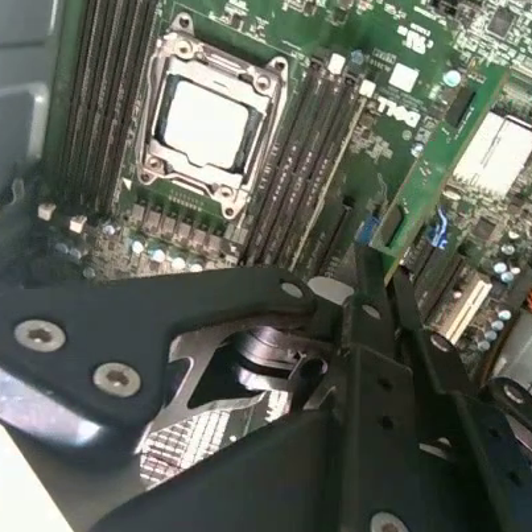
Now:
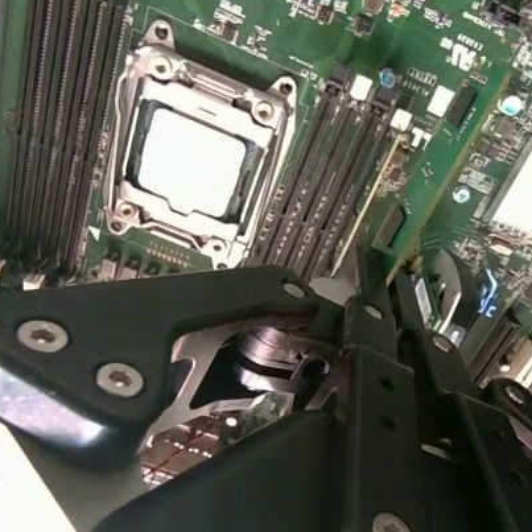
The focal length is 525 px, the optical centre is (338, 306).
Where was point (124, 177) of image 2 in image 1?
[153, 136]
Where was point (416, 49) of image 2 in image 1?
[379, 35]
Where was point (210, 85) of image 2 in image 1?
[221, 62]
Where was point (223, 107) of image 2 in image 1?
[231, 80]
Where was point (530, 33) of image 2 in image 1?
[465, 23]
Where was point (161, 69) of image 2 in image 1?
[184, 50]
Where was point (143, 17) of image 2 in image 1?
[170, 10]
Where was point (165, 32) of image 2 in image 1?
[187, 22]
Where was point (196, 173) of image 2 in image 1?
[209, 133]
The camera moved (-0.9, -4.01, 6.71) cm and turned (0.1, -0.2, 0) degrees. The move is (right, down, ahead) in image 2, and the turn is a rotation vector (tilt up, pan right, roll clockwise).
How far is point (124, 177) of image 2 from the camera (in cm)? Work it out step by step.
Same point in image 1: (153, 136)
Lens distortion: small
Corrected for the turn = (153, 136) rotated by (-0.1, 0.2, 0) degrees = (155, 137)
Shift in y = 137 − 177 = -40 px
Pixels from centre = 137 − 306 = -169 px
Depth = (focal length × move down − pixels from centre × move ahead) / shift = (525 × (-4.01) − (-169) × 6.71) / (-40) = (-2105.25 − (-1133.99)) / (-40) = -971.26 / (-40) = 24.3 cm
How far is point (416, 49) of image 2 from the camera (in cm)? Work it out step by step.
Same point in image 1: (379, 35)
Lens distortion: small
Corrected for the turn = (379, 35) rotated by (-0.1, 0.2, 0) degrees = (381, 36)
Shift in x = 381 − 416 = -35 px
Pixels from centre = 381 − 338 = 43 px
Depth = (focal length × move right − pixels from centre × move ahead) / shift = (525 × (-0.9) − 43 × 6.71) / (-35) = (-472.5 − 288.53) / (-35) = -761.03 / (-35) = 21.7 cm
